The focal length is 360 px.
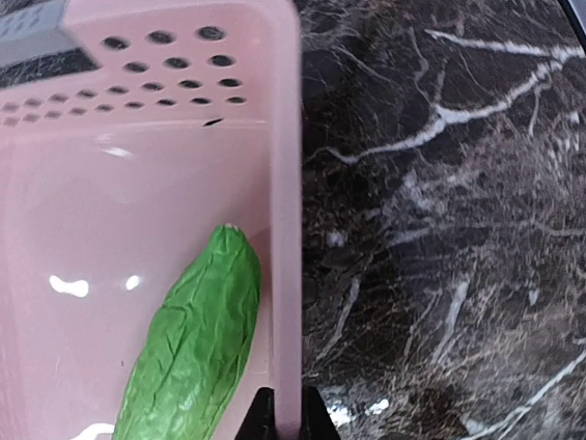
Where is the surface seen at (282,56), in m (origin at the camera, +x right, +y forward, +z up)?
(-0.002, 0.073, 0.036)

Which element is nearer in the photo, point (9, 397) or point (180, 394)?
point (180, 394)

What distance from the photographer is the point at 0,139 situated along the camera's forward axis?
5.62 inches

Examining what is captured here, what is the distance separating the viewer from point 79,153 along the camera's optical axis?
0.148 m

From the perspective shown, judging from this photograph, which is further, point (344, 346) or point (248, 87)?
point (344, 346)

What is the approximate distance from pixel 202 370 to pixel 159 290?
0.051 metres

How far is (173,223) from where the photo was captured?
0.149 m

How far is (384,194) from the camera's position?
155 mm

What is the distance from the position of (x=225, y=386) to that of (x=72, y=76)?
0.124 m

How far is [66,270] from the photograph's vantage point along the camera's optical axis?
148mm

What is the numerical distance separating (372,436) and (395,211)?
11.2 centimetres

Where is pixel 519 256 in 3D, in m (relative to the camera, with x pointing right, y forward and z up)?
(0.114, 0.154, -0.018)

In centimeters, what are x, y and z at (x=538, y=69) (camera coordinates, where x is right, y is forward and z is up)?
(14.0, 15.7, 8.6)

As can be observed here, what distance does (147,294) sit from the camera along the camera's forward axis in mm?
148

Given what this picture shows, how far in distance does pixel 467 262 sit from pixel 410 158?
0.056 meters

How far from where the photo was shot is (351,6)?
15.7cm

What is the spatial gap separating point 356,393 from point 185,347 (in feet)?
0.289

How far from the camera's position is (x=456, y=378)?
0.501ft

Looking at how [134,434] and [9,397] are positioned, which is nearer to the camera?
[134,434]

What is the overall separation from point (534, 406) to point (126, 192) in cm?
24.5

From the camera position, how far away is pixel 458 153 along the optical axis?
0.510ft
